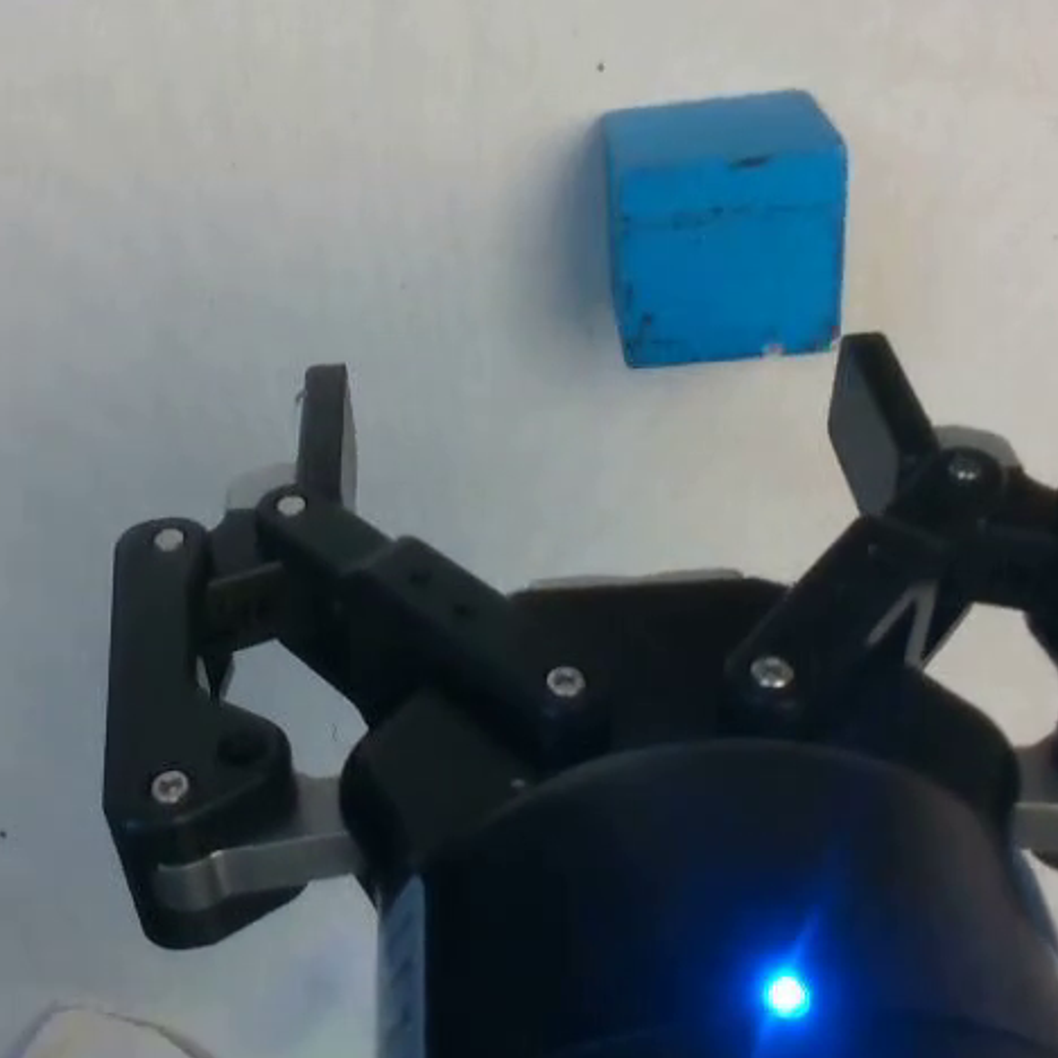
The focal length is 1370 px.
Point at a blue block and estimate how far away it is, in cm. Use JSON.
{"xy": [722, 222], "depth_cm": 30.8}
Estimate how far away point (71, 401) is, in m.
0.40
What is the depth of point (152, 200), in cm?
36.9
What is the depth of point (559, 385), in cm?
38.7
